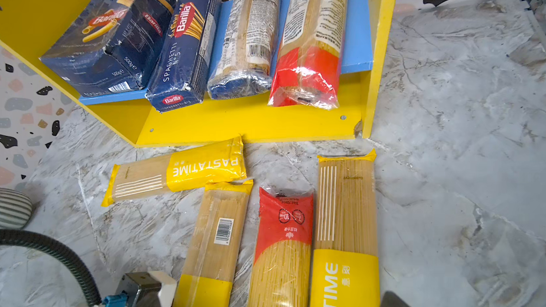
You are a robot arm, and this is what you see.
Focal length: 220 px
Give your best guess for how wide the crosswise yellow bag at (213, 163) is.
~0.075 m
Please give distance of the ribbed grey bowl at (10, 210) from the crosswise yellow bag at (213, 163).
~0.469 m
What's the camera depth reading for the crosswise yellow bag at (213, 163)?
~0.398 m
